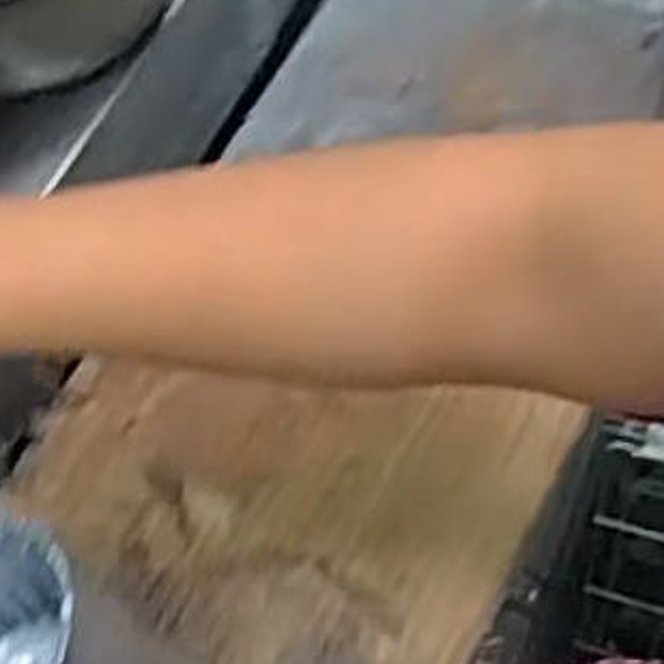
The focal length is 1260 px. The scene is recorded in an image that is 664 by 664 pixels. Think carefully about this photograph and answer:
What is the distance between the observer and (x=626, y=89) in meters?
0.639

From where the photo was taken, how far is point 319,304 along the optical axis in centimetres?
39.6

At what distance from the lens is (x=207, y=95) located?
69.9 cm

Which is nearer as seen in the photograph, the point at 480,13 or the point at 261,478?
the point at 261,478

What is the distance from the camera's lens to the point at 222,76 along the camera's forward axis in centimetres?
69.7

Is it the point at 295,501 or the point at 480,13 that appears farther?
the point at 480,13

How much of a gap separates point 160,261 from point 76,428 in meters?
0.187

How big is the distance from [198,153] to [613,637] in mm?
584

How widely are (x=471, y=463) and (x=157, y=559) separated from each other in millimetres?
134

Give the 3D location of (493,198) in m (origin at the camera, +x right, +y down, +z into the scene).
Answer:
(0.047, -0.039, 0.373)

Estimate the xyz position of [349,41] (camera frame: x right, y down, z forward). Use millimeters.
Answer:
(11, -149, 681)

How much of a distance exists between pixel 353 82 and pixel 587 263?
0.322 m

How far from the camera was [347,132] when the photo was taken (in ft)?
2.114

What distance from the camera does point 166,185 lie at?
410mm

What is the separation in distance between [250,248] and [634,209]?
0.384ft

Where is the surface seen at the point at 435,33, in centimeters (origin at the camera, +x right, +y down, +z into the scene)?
(5.5, -15.4, 67.8)

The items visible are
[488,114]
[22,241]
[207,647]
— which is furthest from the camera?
[488,114]

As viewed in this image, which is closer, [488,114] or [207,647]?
[207,647]

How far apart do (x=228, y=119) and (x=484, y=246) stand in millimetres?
366

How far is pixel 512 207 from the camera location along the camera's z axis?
14.58 inches

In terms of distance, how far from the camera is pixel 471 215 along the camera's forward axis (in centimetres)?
37.5

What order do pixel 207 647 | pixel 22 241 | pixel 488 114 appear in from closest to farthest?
pixel 22 241 < pixel 207 647 < pixel 488 114

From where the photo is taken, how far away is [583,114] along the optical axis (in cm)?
64.6
